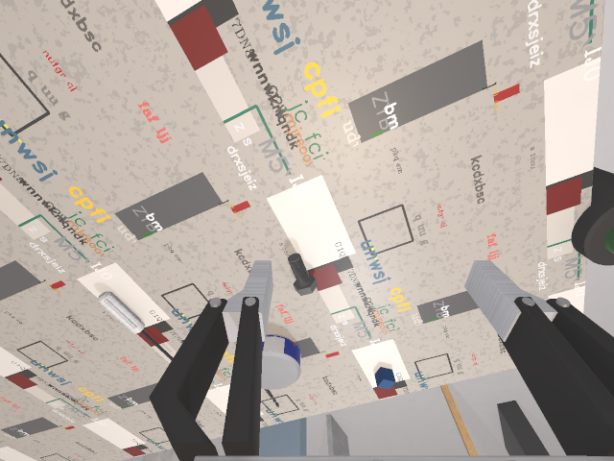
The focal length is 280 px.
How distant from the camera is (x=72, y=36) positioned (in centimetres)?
22.5

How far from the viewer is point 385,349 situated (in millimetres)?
417

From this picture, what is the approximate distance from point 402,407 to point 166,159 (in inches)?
96.51

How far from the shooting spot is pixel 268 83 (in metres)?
0.241

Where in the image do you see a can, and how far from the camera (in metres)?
(279, 362), 0.378 metres

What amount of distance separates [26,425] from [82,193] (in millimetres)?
562

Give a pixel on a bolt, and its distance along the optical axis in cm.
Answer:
[301, 276], 32.3 cm

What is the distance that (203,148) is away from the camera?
270mm

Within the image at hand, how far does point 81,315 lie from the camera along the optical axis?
0.384 metres

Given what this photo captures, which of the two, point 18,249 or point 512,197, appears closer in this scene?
point 512,197

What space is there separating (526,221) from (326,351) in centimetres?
30.8

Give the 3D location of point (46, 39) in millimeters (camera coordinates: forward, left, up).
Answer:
(226, 211, 154)

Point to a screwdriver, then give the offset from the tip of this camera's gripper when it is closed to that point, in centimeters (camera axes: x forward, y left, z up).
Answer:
(126, 316), offset (21.0, 27.1, -8.8)

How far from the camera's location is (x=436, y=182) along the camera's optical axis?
0.940 feet

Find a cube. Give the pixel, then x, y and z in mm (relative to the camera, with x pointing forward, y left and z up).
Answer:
[385, 377], at (423, -118, -223)

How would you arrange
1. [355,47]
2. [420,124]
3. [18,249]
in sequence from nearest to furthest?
[355,47] < [420,124] < [18,249]

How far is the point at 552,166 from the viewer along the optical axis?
278 mm

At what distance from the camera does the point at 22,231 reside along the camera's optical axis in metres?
0.317

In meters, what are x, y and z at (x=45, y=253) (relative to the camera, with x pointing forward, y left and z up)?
(0.332, 0.310, -0.027)

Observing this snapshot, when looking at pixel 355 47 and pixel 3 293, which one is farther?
pixel 3 293

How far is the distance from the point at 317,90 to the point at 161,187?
18.3 centimetres
